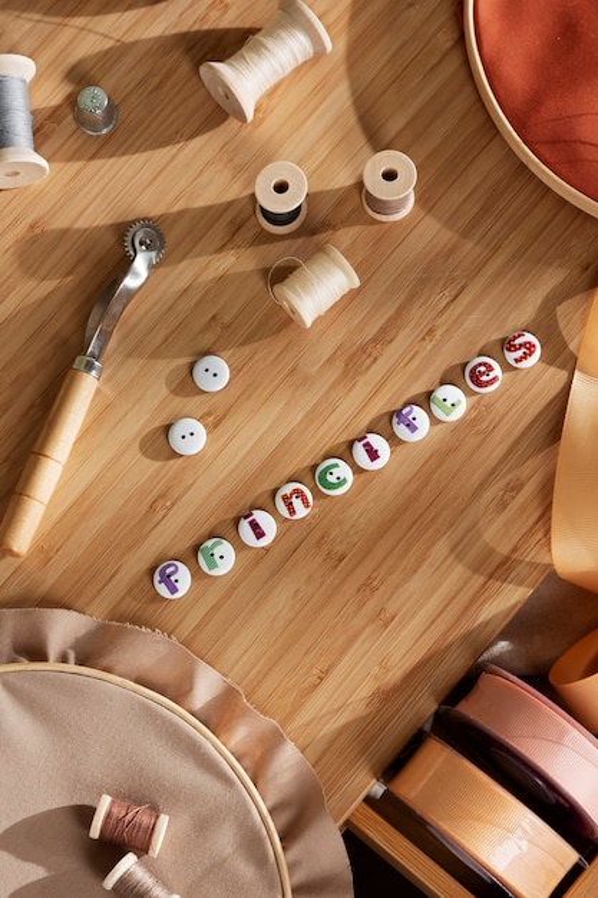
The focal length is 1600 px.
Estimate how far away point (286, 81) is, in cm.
64.2
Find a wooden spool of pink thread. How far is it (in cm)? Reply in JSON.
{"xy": [129, 825], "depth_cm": 60.3}
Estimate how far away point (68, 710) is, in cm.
61.6
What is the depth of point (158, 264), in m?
0.634
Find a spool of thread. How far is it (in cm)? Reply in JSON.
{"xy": [314, 284], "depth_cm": 61.9}
